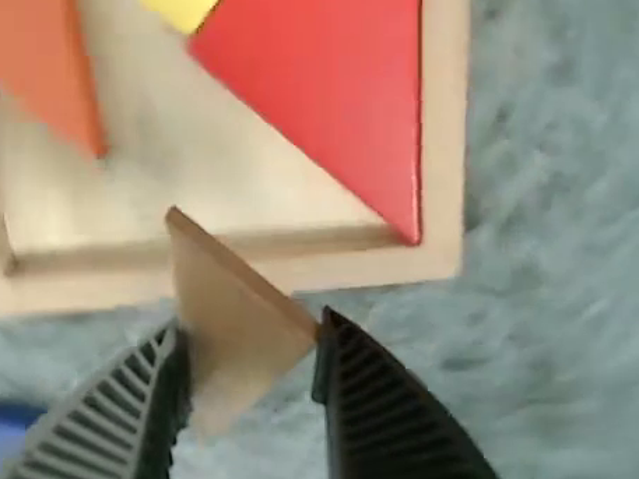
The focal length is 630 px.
Tell me how far into the scene the square wooden tray seen at (446, 90) sits, measured from the camera. Report lengths in mm.
142 mm
distance camera the red triangle seen at (333, 55)
Report lengths in mm.
137 mm
Compared with pixel (122, 381), is pixel (565, 193) closer to the camera? (Y/N)
N
Given pixel (220, 169) and pixel (136, 472), return the one farther from the camera.
Pixel (220, 169)
Estimate depth: pixel (562, 169). Report lengths in mm.
160 mm
Estimate depth: pixel (450, 70). Report lengths in mm.
140 mm
From this vantage point, how far off is pixel (374, 157), in mm?
146 mm
